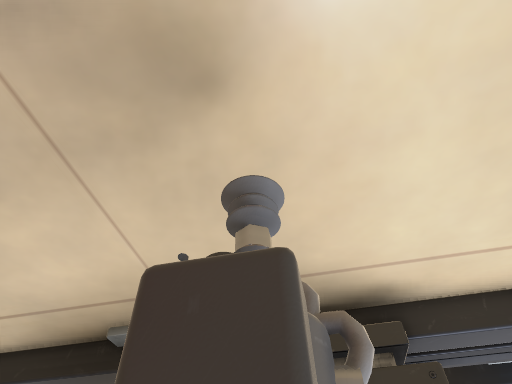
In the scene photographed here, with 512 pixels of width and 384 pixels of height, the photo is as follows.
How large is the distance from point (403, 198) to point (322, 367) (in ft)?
0.696

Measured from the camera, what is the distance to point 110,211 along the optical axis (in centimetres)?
26.3

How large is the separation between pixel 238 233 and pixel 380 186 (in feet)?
0.548

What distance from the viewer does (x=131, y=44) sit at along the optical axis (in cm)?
17.7

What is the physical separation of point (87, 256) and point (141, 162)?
0.126 metres

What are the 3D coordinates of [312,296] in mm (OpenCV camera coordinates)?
(16, 30, 99)

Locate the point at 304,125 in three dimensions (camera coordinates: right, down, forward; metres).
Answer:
(0.030, -0.041, 0.214)

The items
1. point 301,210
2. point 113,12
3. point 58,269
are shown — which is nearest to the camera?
point 113,12

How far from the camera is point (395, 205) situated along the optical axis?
268mm

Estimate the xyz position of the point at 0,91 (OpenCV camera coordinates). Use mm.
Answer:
(-142, -56, 192)

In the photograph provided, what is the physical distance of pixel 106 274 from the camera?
322 mm

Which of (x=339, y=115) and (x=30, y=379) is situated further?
(x=30, y=379)

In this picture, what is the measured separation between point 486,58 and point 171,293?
0.687 feet

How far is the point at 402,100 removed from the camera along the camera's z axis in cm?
20.4

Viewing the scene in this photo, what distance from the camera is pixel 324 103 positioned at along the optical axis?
0.204m

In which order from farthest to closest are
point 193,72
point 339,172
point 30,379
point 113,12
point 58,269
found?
1. point 30,379
2. point 58,269
3. point 339,172
4. point 193,72
5. point 113,12

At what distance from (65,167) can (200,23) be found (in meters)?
0.135

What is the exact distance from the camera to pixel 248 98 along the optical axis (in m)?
0.200

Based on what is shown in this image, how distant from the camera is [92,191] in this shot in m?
0.247

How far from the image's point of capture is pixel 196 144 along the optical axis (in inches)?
8.73

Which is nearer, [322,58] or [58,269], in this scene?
[322,58]

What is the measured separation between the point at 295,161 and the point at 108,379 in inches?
13.91

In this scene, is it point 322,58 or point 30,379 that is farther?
point 30,379
